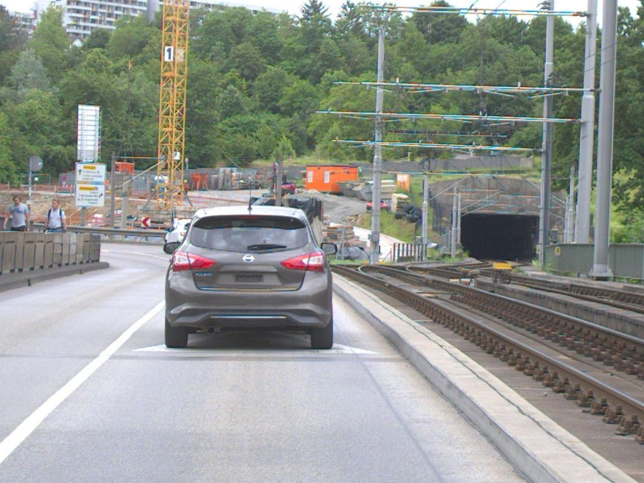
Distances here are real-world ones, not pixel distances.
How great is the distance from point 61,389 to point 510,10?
51.5 metres

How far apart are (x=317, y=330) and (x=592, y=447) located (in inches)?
381

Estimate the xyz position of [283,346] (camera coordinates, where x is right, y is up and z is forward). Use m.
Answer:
(-0.41, -1.09, 22.02)

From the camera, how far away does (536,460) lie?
1213cm

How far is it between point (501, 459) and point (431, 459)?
0.46m

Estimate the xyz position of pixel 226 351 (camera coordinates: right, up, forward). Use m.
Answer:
(-0.95, -1.10, 21.05)

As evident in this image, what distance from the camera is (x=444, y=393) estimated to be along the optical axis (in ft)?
56.1

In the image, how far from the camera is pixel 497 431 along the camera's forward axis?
1413 centimetres

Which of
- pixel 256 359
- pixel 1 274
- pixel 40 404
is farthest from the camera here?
pixel 1 274

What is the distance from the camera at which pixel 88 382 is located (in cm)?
1749

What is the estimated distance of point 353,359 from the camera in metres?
20.3

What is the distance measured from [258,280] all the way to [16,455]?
29.0 feet

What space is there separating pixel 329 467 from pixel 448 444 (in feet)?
4.83

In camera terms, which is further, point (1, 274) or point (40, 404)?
point (1, 274)

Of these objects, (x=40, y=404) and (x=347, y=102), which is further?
(x=347, y=102)

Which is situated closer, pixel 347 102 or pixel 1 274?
pixel 1 274

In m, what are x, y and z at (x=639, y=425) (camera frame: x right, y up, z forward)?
(2.21, -1.27, 14.71)

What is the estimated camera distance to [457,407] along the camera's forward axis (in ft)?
51.6

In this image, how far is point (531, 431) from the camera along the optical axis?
42.5 ft

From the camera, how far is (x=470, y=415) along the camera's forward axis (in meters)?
15.2

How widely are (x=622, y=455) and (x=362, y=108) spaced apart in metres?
53.2

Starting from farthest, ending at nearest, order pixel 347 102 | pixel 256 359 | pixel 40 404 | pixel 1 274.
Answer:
pixel 347 102
pixel 1 274
pixel 256 359
pixel 40 404

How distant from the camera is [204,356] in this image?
20.8 m
